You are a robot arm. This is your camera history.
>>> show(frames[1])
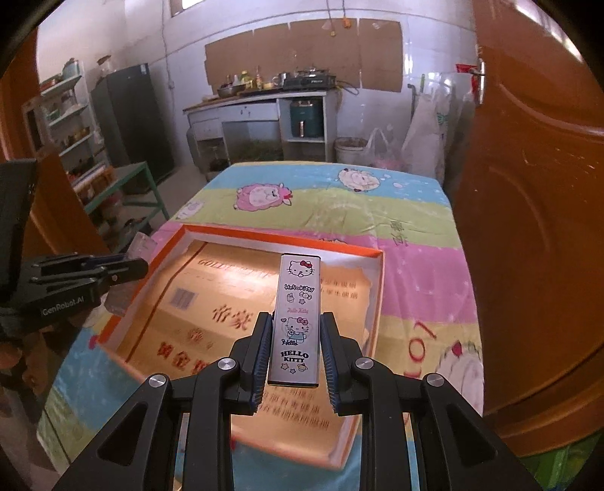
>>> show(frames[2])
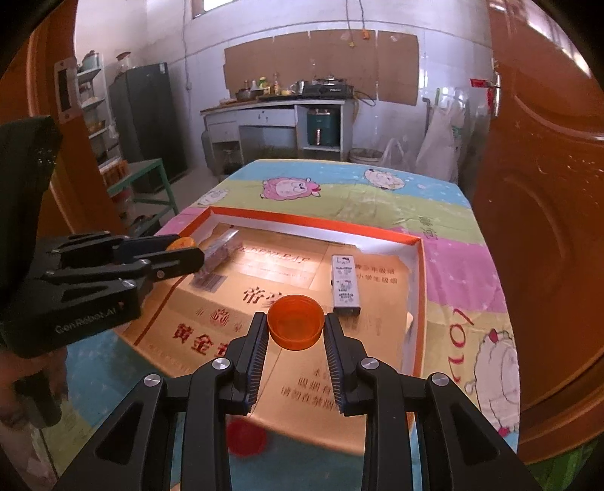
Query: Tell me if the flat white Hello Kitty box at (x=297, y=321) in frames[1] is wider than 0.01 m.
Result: yes
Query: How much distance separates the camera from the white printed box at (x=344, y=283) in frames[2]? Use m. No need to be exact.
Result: Roughly 0.22 m.
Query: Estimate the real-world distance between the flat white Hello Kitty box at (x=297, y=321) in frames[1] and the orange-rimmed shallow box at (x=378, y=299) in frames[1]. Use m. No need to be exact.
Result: They're about 0.13 m apart.
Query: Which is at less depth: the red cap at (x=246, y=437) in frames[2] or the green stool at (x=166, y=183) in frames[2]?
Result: Should be the red cap.
